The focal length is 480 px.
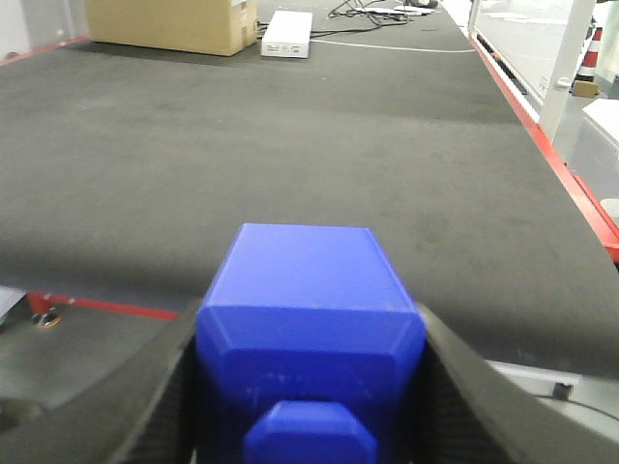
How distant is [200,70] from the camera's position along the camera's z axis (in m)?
1.254

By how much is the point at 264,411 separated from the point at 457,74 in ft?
4.528

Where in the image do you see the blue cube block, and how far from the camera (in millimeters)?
(308, 280), 105 millimeters

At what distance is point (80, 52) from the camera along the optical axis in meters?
1.344

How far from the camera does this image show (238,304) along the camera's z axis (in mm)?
94

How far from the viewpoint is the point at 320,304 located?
0.094 meters

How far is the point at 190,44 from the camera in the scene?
4.586 ft

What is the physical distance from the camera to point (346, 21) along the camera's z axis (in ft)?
6.734

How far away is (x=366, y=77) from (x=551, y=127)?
19.09 inches

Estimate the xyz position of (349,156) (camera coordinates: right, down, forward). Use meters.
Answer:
(0.069, -0.103, 0.814)

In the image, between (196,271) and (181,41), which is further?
(181,41)

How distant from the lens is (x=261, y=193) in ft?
2.230

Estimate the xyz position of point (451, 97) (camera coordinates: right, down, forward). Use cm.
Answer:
(33.7, -28.5, 114.5)

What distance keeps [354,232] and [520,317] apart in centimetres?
42.6

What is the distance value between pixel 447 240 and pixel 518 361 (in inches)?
6.22

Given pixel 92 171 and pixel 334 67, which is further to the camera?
pixel 334 67

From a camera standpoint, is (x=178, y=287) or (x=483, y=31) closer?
(x=178, y=287)

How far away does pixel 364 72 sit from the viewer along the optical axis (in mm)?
1318
